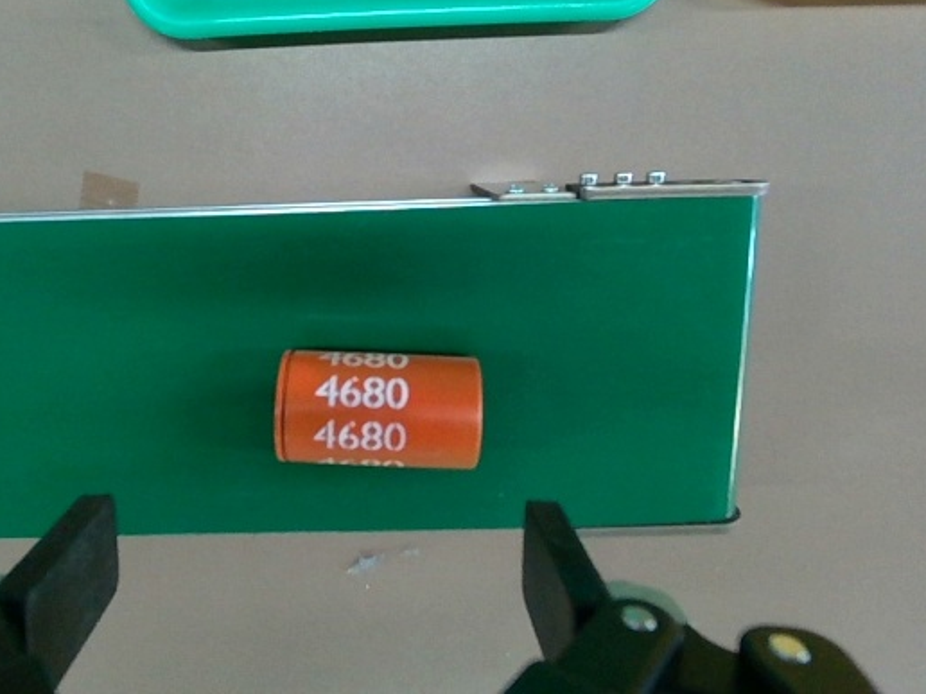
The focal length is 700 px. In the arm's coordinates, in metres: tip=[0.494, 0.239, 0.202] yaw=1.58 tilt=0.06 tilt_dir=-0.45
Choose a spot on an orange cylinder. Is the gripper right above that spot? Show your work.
Orange cylinder: at (381, 409)
Spot straight below the gripper: (349, 374)
Gap right in the image: about 0.013 m
Gap up in the image: about -0.012 m
Image right, in the arm's axes = (cos(yaw), sin(yaw)) = (cos(1.58), sin(1.58)) = (-0.009, 1.000)
Image up, in the arm's axes = (-sin(yaw), cos(yaw)) = (-1.000, -0.009)
Move = gap right * image right + gap up * image up = 0.013 * (-0.009, 1.000) + (-0.012) * (-1.000, -0.009) = (0.012, 0.013) m
New position = tip + move = (0.494, 0.239) + (0.012, 0.013) = (0.506, 0.252) m
Distance to move = sqrt(0.012^2 + 0.013^2) = 0.018 m
Lined up (within 0.02 m)? 0.018 < 0.02, so yes
